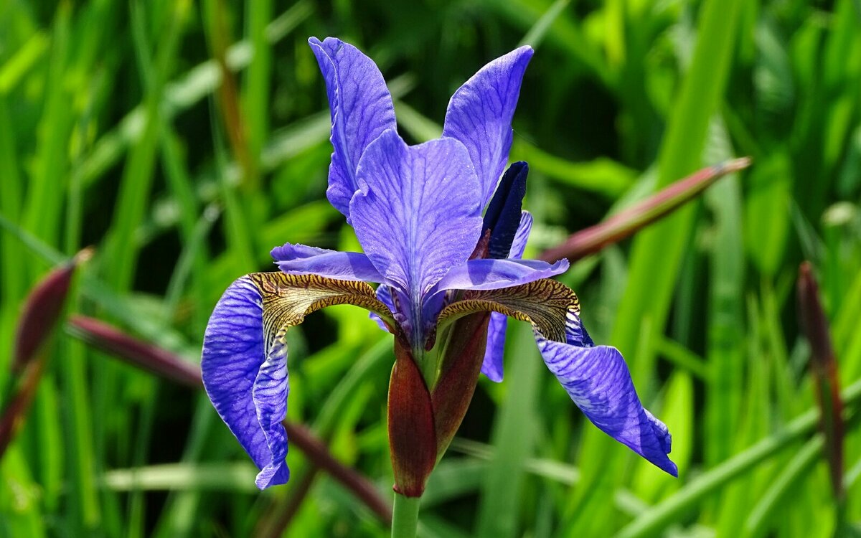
the drooping purple fall petal at pixel x=242, y=377 camera range ... 236 mm
the upright purple petal at pixel x=417, y=211 / the drooping purple fall petal at pixel x=242, y=377 distance ... 39 mm
distance from camera to the upright purple petal at pixel x=417, y=211 ... 240 mm
viewer distance to pixel x=588, y=397 ... 228 mm
depth to pixel x=410, y=216 ... 241 mm
depth to pixel x=429, y=204 ... 238 mm
